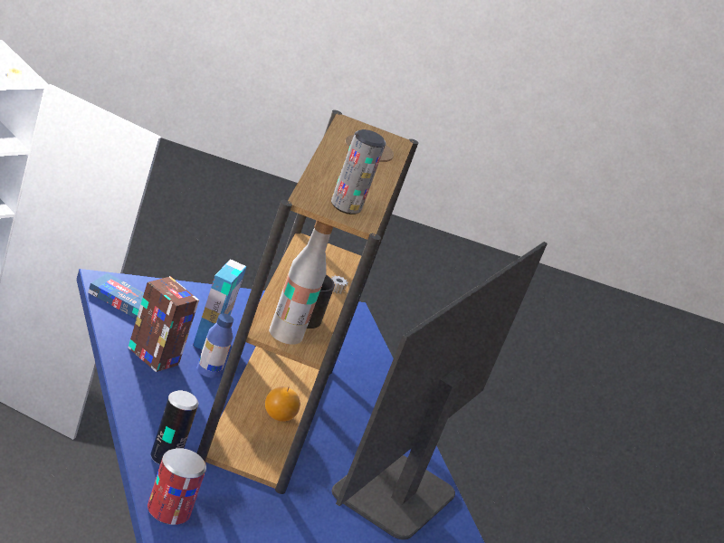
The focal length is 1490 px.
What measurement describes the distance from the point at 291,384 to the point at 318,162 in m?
0.550

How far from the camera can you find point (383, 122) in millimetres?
5593

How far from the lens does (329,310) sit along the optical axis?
2692mm

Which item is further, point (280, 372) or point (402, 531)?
point (280, 372)

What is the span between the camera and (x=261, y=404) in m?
2.843

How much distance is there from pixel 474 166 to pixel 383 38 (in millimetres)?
605

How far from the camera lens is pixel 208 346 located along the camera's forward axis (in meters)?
2.857

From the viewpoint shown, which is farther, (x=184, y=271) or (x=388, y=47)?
(x=388, y=47)

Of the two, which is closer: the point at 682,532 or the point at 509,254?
the point at 682,532

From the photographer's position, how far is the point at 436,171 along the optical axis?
566.8 cm

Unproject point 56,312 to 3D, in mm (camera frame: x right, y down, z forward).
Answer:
(-785, 106, 3841)

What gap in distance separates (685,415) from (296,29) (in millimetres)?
1957

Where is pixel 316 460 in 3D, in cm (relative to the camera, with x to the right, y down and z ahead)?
(-8.5, 34.9, 276.7)

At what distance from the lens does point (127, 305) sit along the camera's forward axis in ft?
9.756

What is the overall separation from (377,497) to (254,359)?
42.4 centimetres

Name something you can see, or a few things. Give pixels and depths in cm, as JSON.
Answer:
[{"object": "monitor", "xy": [430, 402], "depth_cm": 262.5}, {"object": "can", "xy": [176, 486], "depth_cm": 243.8}]

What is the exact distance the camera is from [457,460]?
4.475 m

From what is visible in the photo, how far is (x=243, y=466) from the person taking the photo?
2.663 m
